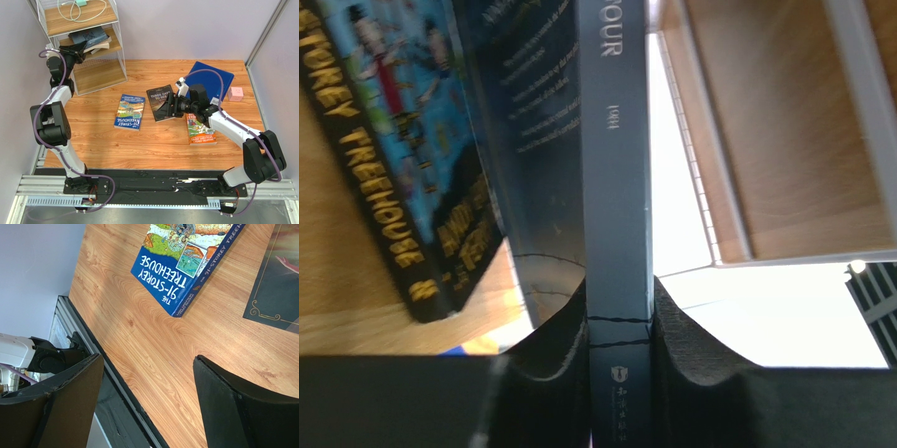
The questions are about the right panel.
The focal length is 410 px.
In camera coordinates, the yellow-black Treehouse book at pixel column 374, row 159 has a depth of 16 centimetres.
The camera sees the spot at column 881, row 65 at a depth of 38 centimetres.
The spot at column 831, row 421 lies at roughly 3 centimetres from the camera.
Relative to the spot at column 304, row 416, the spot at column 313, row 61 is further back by 11 centimetres.
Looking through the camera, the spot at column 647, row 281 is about 10 centimetres away.
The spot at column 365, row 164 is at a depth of 16 centimetres.
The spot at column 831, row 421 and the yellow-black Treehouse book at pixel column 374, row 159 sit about 17 centimetres from each other.
